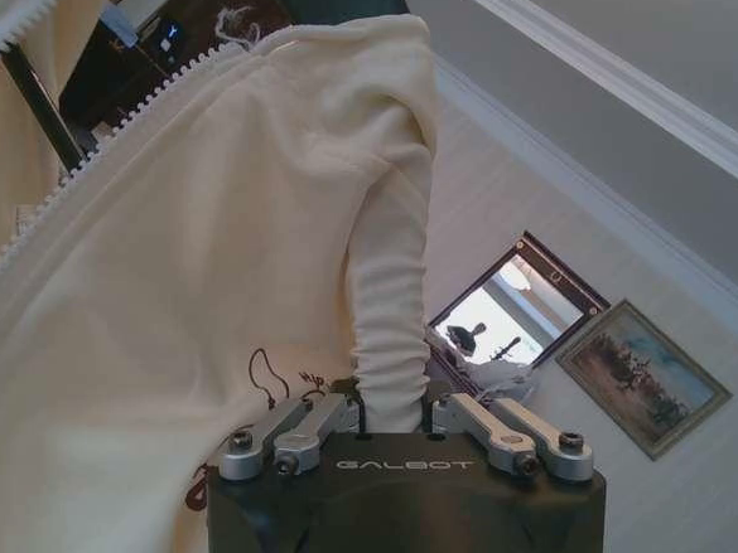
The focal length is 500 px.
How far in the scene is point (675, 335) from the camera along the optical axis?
10.195 ft

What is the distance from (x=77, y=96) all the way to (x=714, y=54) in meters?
3.40

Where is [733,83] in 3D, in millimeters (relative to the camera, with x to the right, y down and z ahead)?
(1579, -837, 2141)

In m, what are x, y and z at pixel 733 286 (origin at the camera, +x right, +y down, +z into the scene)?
(2.248, 0.063, 3.045)

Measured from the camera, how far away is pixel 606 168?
3241 millimetres

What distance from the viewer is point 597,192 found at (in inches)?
136.71

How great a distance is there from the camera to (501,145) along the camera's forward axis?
148.49 inches

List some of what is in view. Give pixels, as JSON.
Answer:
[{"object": "clothes", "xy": [220, 261]}]

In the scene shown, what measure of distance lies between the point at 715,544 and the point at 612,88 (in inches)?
102.30

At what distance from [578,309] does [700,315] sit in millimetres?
721

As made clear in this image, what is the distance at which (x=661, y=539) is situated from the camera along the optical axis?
112.21 inches

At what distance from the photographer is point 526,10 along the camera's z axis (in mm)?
2825

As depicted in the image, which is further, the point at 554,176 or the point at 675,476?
the point at 554,176

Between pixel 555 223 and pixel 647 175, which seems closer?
pixel 647 175

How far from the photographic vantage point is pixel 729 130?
2.33 metres

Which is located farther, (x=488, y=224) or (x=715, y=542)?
(x=488, y=224)

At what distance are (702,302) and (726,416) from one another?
2.265 ft

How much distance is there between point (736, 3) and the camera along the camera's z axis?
1.87 meters
